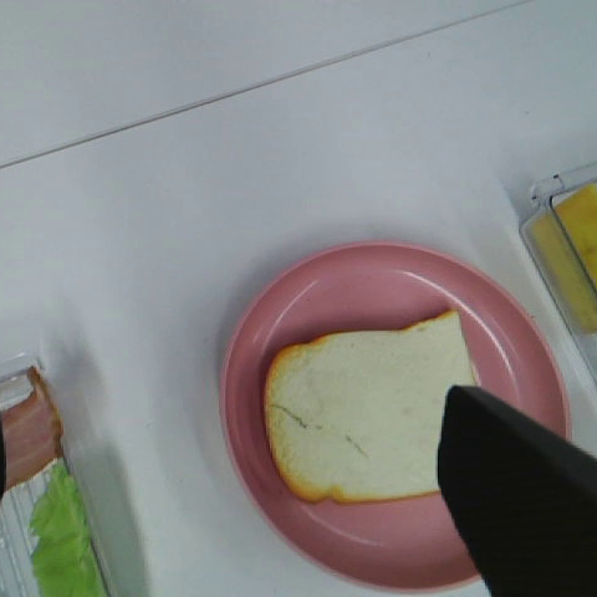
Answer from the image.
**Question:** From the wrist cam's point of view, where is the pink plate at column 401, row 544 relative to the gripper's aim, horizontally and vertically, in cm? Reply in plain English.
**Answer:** The planar move that aligns the end effector with the pink plate at column 401, row 544 is 11.1 centimeters right and 21.1 centimeters down.

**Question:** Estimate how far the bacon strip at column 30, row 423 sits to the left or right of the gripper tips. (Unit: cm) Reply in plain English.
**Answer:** To be in line with the bacon strip at column 30, row 423, the fingertips should slide 11.4 centimeters left.

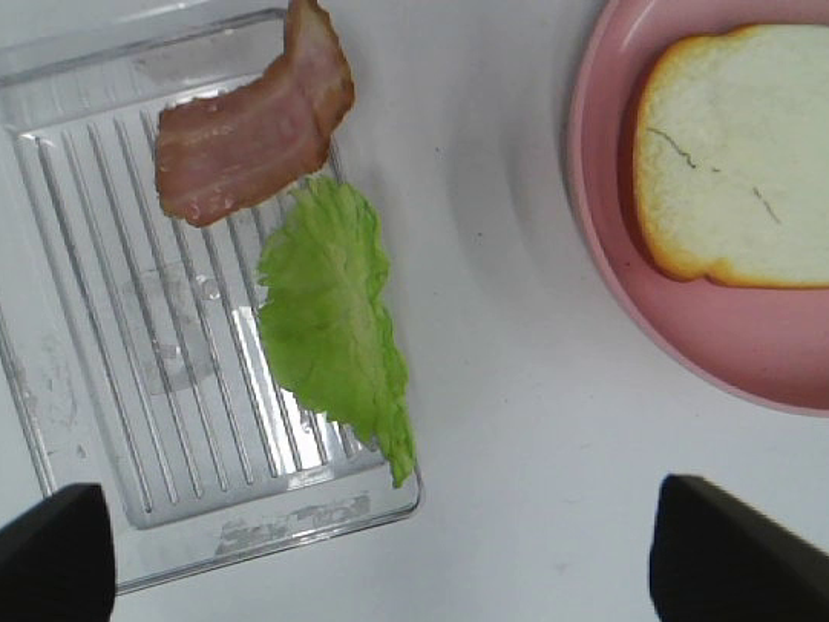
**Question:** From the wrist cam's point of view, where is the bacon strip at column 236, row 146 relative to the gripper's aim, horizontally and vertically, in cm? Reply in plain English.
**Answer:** The planar move that aligns the end effector with the bacon strip at column 236, row 146 is 5.5 centimeters left and 3.5 centimeters up.

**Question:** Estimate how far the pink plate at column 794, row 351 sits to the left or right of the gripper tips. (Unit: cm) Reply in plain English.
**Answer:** To be in line with the pink plate at column 794, row 351, the fingertips should slide 17.5 centimeters right.

